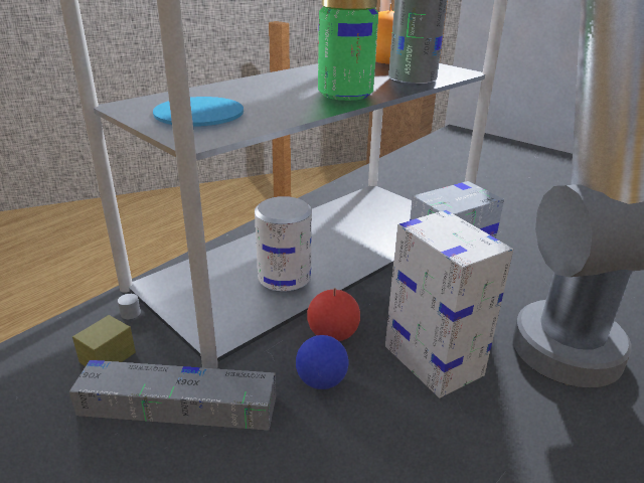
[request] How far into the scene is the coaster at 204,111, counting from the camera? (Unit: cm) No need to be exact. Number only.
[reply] 59
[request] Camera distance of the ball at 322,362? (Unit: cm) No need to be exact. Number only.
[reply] 55
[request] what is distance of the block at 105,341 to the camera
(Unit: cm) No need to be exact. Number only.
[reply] 58
